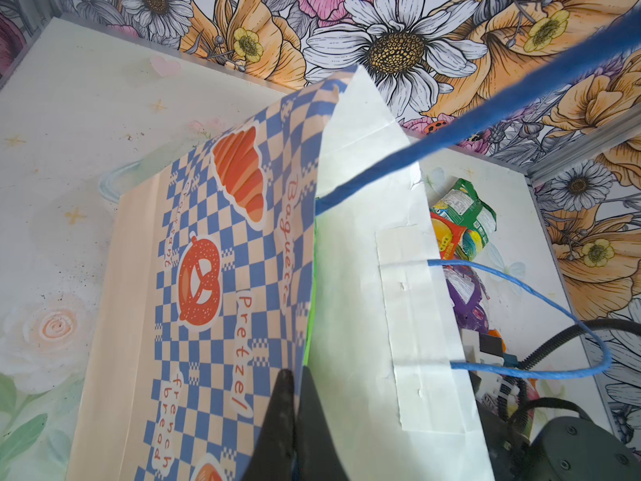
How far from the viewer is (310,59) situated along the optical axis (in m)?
0.54

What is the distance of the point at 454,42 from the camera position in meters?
0.52

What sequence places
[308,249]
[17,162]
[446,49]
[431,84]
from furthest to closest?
[431,84], [446,49], [17,162], [308,249]

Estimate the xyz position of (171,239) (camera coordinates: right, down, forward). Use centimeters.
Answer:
(-10.9, -0.1, 18.6)

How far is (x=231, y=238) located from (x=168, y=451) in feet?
0.38

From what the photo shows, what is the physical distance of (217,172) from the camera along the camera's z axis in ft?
0.53

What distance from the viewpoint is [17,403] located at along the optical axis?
0.838 ft

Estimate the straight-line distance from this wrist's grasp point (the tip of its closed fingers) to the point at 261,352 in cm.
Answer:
2.9

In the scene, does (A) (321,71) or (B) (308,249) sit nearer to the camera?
(B) (308,249)

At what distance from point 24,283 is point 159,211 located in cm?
24.5

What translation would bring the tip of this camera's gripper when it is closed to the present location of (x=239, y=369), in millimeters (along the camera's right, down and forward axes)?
(-29, 9, 31)

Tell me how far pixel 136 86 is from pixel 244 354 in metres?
0.51

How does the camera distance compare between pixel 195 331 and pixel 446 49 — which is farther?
pixel 446 49

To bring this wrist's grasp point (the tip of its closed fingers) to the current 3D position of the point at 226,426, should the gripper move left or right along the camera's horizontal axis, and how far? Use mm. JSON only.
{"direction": "left", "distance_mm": 34}

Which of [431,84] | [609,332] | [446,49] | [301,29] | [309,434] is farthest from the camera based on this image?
[609,332]

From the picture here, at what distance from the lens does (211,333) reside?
0.14 m

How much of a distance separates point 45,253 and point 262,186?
35.8cm

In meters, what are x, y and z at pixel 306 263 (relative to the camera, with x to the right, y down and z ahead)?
(-0.005, 0.007, 0.091)

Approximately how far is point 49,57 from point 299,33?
16.55 inches

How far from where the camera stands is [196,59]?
20.17 inches

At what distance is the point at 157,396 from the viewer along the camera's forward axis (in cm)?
16.5

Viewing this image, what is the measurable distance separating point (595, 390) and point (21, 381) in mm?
915

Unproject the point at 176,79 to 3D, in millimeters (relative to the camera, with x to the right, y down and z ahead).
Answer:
(-267, -277, 465)

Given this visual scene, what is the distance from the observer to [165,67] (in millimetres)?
466

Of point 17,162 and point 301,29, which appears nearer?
point 17,162

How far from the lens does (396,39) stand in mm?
509

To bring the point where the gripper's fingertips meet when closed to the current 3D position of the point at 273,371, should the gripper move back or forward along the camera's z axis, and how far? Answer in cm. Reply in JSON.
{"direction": "forward", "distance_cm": 1.8}
